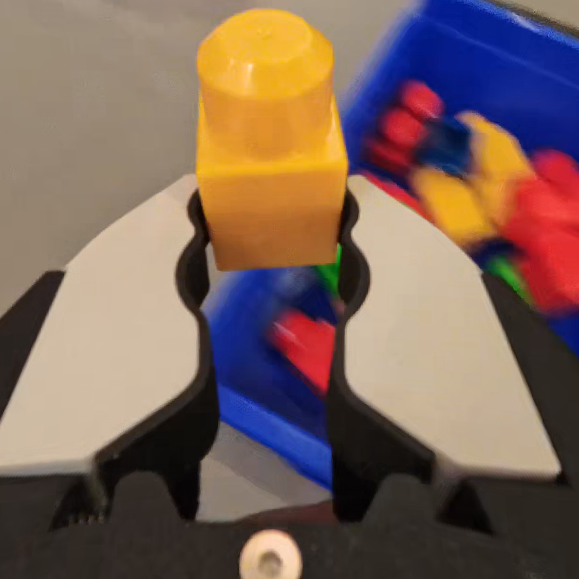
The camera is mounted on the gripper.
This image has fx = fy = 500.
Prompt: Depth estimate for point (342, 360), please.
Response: 7.8 cm

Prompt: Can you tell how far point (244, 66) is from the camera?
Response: 8.3 cm

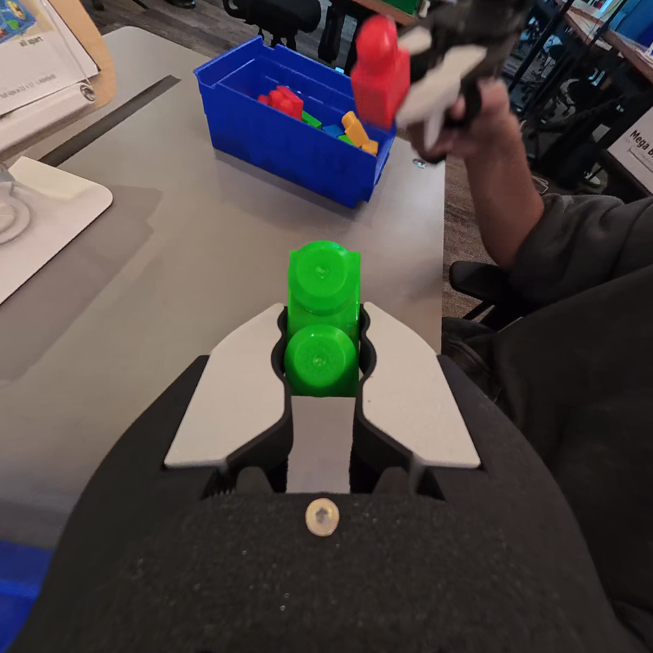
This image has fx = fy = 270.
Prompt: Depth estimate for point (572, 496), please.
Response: 30.6 cm

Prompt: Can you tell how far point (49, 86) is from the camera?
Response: 24.3 cm

